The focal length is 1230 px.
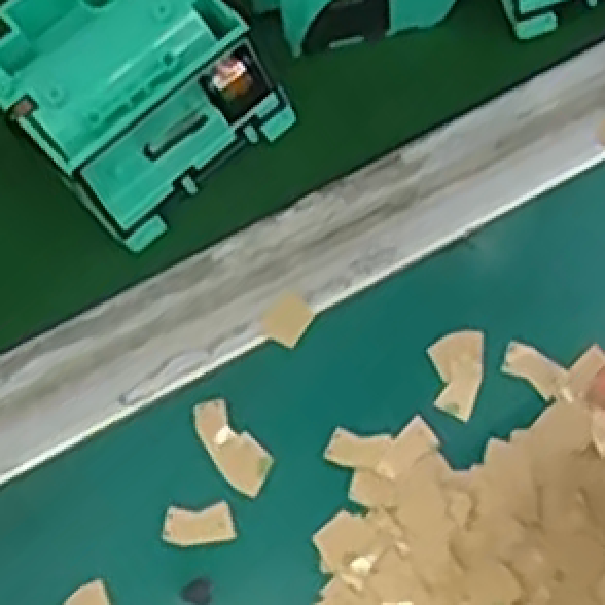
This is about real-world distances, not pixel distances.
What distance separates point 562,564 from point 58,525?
152 mm

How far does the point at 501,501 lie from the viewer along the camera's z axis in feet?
1.204

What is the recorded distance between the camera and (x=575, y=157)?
402 millimetres

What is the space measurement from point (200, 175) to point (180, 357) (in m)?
0.062

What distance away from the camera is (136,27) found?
394mm

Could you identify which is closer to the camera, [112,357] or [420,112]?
[112,357]

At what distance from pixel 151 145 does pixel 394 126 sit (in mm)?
91

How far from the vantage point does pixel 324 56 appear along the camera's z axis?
1.408ft

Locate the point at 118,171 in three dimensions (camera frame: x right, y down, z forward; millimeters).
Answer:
(-59, -42, 399)

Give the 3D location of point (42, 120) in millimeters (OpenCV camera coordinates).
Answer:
(-81, -57, 388)

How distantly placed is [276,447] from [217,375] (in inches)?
1.19

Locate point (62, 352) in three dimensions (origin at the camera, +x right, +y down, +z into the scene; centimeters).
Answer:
(-7.6, 1.6, 39.7)

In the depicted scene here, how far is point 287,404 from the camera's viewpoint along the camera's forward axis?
383 mm

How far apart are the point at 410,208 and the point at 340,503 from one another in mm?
98

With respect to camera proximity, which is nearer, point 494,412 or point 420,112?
point 494,412

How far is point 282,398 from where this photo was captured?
38.4 cm

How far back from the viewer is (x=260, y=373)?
1.269 ft

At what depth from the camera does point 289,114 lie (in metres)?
0.415

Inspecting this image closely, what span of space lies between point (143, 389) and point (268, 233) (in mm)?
65

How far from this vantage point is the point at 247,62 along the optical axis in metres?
0.396
